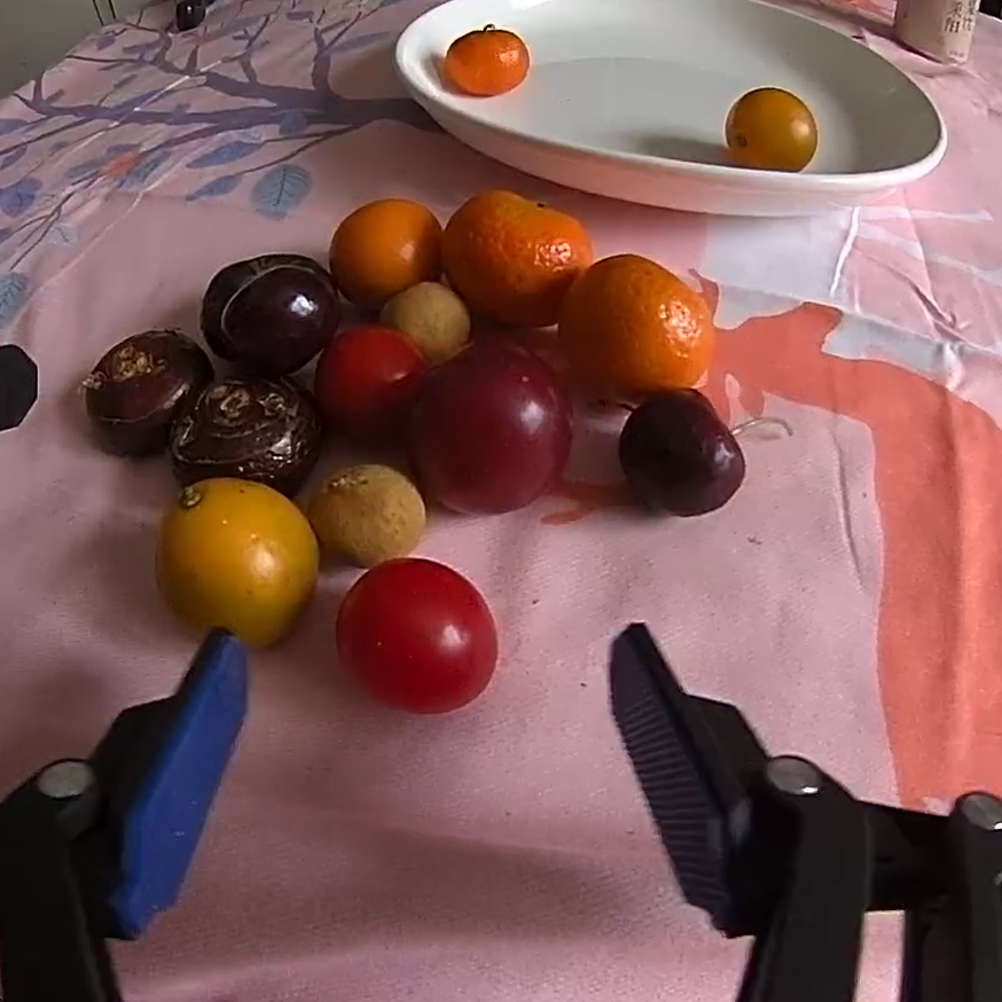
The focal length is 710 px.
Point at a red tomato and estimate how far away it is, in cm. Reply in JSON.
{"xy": [416, 634], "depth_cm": 12.6}
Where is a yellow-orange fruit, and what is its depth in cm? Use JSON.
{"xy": [236, 560], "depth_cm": 13.4}
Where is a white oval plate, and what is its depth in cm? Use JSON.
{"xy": [624, 10], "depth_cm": 34.2}
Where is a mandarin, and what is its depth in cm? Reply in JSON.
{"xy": [487, 60], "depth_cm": 27.8}
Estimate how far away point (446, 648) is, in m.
0.126
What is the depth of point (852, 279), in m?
0.210
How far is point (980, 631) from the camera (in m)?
0.130
